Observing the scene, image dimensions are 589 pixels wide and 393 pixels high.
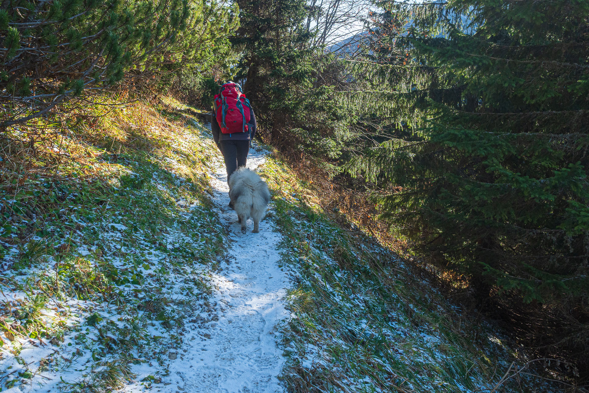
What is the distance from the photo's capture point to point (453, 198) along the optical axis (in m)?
6.83

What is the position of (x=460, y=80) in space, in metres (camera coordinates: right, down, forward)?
(3.93, -2.74, 7.56)

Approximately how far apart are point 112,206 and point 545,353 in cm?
898

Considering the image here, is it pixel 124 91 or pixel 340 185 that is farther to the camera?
pixel 340 185

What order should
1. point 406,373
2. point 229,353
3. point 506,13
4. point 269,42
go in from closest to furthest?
point 229,353 → point 406,373 → point 506,13 → point 269,42

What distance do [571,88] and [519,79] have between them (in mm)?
785

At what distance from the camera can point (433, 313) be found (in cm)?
712

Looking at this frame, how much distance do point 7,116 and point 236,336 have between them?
4.43 m

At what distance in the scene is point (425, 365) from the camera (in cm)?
471

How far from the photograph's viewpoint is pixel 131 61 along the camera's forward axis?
4672mm

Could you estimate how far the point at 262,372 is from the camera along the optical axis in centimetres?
330

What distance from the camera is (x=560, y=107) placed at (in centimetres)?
633

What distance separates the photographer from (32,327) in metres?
2.87

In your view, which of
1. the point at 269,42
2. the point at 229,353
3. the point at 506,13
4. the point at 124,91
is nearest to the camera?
the point at 229,353

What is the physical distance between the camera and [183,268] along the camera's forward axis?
15.5 feet

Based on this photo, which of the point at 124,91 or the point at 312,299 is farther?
the point at 124,91

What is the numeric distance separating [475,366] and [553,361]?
8.34 ft

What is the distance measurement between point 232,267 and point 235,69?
972 cm

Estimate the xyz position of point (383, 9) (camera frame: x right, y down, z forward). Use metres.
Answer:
(2.66, -5.59, 9.55)

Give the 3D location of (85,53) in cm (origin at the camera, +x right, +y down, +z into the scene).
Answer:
(-302, -207, 461)

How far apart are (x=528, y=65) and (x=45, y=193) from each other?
27.1ft

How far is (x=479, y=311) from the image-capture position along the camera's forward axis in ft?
26.7

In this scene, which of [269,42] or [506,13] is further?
[269,42]
